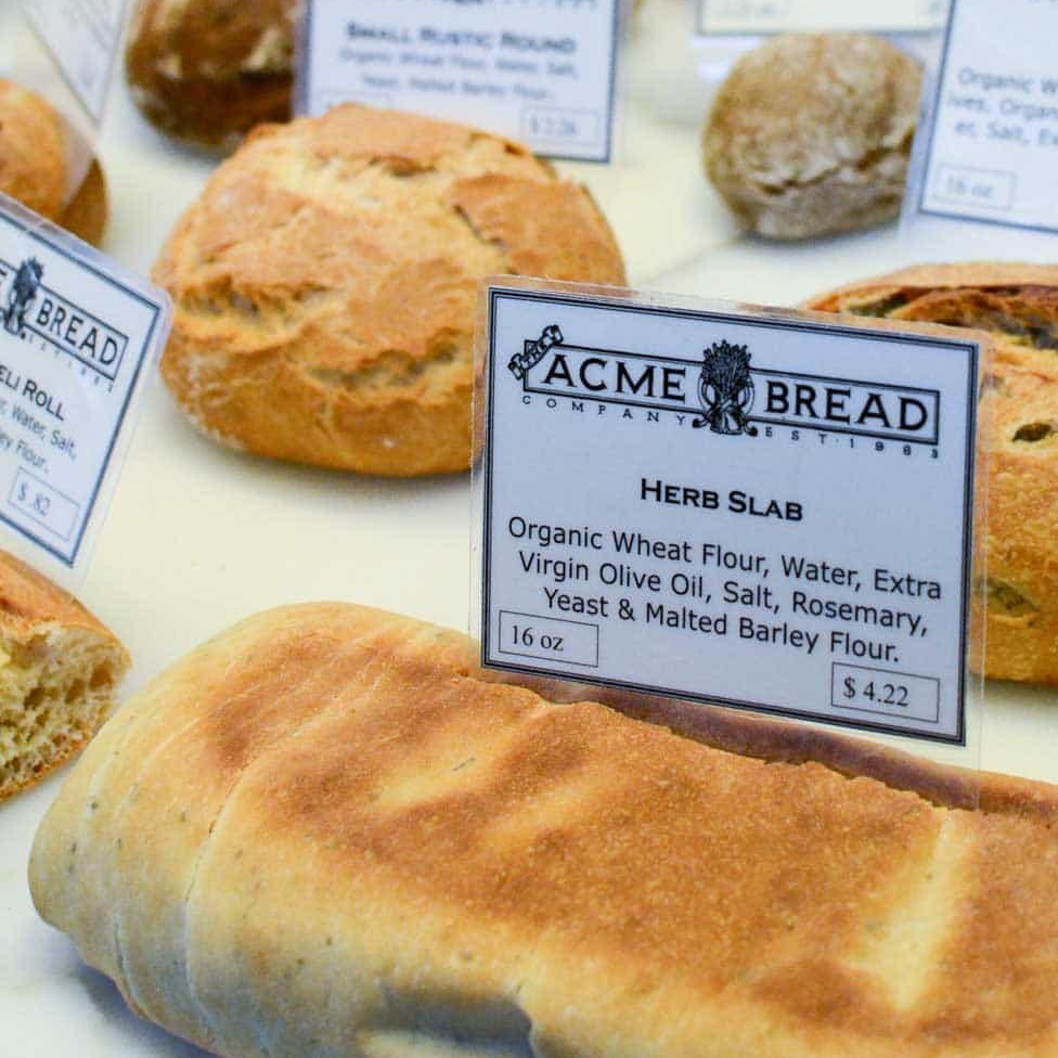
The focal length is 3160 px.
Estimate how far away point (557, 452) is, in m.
0.650
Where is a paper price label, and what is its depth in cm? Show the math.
Position in the image: (730, 506)
Opposite edges: (485, 421), (968, 589)
Apparent size = √((968 − 485)² + (589 − 421)²) = 511 px
True size ≈ 10.4 cm
Distance from the camera = focal length × true size / apparent size = 3160 × 10.4 / 511 = 64.3 cm
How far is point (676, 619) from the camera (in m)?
0.649
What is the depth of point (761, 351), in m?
0.631
